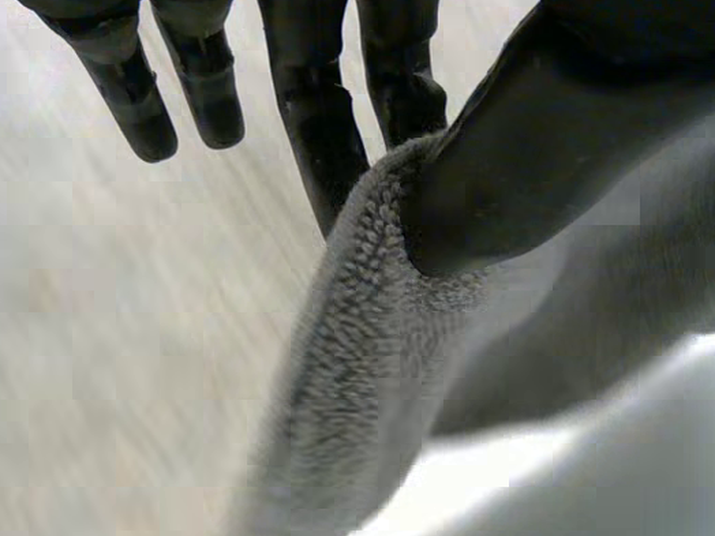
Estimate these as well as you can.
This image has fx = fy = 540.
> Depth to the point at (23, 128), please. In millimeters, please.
Approximately 584 mm.
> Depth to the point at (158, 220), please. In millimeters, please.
Approximately 615 mm.
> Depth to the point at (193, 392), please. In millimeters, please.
Approximately 589 mm.
